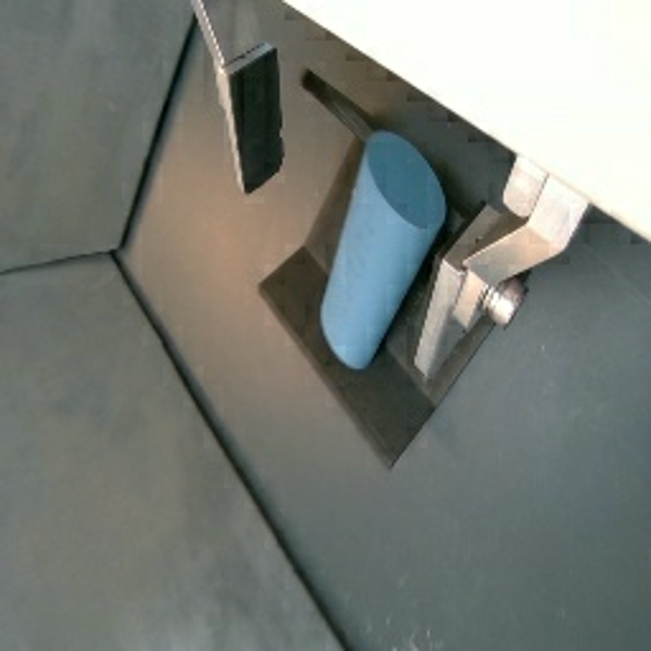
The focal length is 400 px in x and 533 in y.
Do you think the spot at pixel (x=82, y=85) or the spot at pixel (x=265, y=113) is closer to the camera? spot at pixel (x=265, y=113)
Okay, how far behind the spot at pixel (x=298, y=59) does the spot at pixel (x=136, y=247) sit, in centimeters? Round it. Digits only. 11
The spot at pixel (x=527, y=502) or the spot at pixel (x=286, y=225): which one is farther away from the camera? spot at pixel (x=286, y=225)
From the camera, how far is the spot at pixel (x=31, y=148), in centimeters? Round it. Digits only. 35
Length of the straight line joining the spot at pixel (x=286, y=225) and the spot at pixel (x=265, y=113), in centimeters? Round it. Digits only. 14
